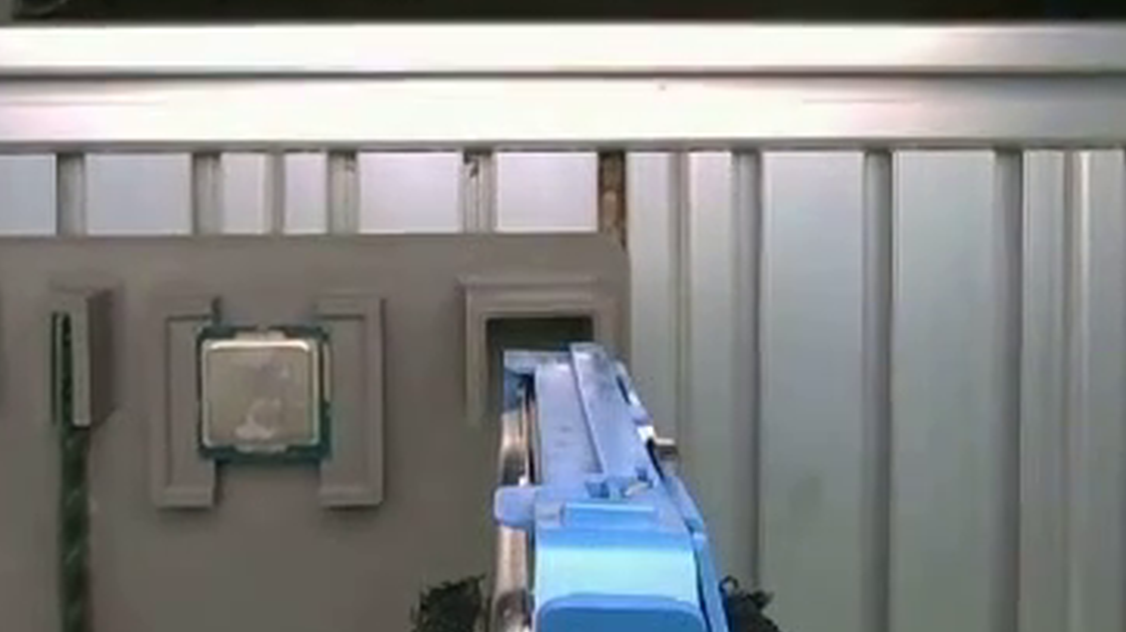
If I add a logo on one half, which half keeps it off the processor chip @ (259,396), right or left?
right

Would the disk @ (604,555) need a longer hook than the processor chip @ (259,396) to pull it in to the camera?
no

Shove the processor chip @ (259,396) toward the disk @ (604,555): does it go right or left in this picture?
right

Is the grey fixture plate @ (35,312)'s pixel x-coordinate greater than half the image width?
no

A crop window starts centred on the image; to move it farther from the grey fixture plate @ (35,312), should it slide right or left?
right

